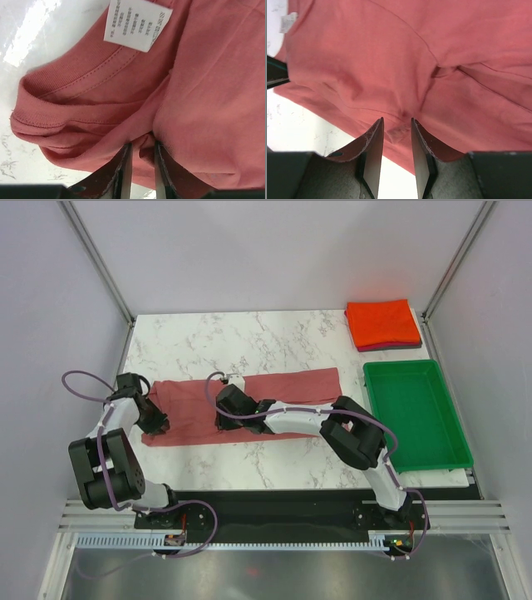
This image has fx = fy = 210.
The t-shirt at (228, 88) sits fifteen centimetres from the camera.
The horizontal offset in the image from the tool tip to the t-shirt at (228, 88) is six centimetres right.
